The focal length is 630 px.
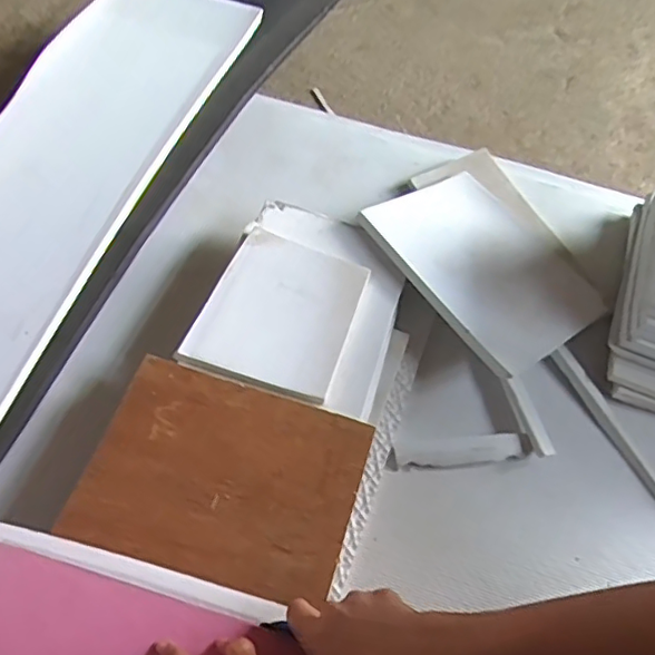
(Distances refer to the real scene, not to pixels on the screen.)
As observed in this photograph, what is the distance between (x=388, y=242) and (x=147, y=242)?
0.924 ft

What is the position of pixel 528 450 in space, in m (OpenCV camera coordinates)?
(0.196, 0.120, 0.611)

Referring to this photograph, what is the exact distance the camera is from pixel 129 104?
2.539 feet

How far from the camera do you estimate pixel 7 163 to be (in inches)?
27.00

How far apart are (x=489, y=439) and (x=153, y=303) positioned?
0.39 meters

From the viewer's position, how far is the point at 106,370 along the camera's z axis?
650mm

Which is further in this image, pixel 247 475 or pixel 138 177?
pixel 138 177

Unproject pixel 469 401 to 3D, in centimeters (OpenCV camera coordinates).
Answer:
(14.4, 7.5, 63.6)

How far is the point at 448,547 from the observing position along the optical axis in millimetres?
577

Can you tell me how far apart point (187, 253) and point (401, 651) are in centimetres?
50.3

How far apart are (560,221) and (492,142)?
0.24m

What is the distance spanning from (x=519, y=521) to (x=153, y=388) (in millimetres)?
363

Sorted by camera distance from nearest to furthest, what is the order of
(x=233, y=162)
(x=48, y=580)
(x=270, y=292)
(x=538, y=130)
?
(x=48, y=580) < (x=270, y=292) < (x=233, y=162) < (x=538, y=130)

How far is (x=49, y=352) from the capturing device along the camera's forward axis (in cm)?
62.3

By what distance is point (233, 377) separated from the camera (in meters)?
0.58

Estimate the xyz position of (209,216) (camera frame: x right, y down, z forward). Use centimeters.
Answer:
(-14.2, -13.4, 75.6)

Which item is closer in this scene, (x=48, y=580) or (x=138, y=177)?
(x=48, y=580)

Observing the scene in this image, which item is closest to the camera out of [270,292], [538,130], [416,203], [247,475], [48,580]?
[48,580]

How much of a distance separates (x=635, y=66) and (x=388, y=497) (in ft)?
2.94

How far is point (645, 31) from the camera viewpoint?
3.693ft

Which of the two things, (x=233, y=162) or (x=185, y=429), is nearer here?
(x=185, y=429)

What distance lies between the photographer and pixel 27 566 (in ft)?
1.51

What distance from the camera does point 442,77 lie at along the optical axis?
1.02 meters
